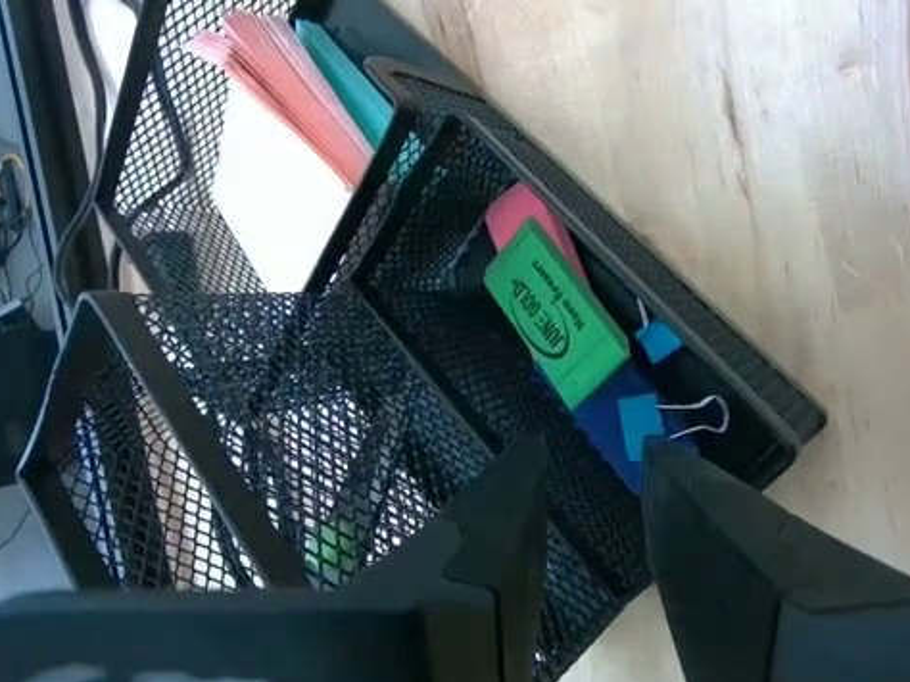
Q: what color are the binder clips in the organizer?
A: light blue
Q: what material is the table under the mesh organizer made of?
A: wood
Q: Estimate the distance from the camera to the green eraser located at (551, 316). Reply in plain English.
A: Close to 14.6 cm.
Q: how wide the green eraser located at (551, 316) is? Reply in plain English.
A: I'd estimate 2.0 cm.
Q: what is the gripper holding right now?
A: nothing, its jaws are open
